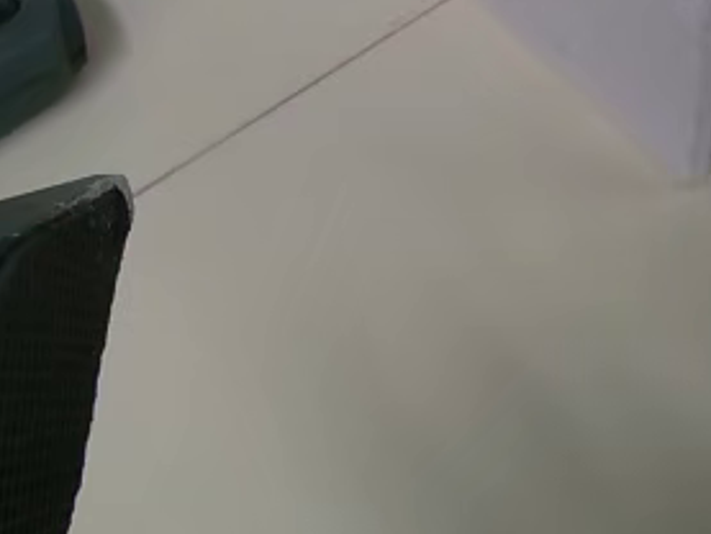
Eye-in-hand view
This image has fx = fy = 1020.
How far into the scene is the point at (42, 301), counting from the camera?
0.079 m
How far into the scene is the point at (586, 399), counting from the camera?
0.226 m
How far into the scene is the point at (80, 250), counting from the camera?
0.087 m
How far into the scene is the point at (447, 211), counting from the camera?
0.264 m
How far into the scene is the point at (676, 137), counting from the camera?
0.241 m
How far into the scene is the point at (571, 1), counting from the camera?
0.249 m
